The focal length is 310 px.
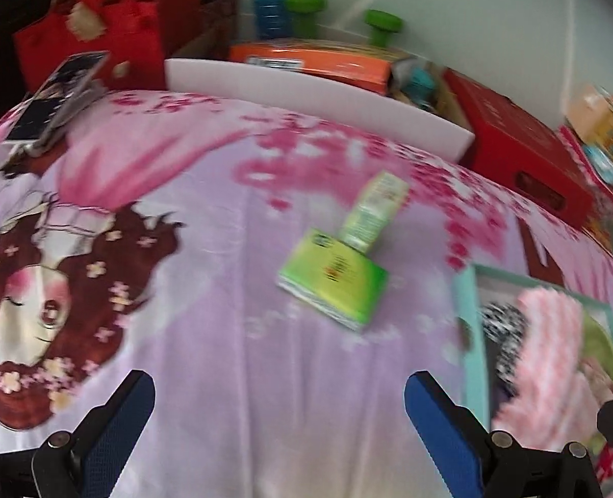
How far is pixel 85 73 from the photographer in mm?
269

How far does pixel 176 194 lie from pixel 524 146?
1.665 ft

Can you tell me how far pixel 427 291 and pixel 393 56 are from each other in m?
0.32

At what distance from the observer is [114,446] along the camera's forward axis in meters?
0.06

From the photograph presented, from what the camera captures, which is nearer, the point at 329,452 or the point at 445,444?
the point at 445,444

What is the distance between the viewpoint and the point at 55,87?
256 mm

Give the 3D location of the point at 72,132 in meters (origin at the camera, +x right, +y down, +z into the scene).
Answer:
(-0.259, -0.144, 0.266)

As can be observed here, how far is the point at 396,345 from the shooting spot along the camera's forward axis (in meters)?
0.21

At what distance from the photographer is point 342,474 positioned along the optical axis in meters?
0.15

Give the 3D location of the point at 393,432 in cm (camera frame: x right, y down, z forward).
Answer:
(5.9, 11.5, 17.1)

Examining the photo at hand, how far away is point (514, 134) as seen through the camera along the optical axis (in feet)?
1.35

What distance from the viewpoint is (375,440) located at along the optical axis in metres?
0.17

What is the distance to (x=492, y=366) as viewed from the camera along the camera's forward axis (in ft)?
0.61

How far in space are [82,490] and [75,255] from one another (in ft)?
0.65

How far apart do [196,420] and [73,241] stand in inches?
6.54

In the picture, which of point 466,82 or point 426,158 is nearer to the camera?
point 426,158

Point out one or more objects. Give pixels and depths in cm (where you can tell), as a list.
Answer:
- red bag (106,38)
- orange box (320,60): 35.0 cm
- phone (59,94): 25.2 cm

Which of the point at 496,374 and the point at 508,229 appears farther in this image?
the point at 508,229
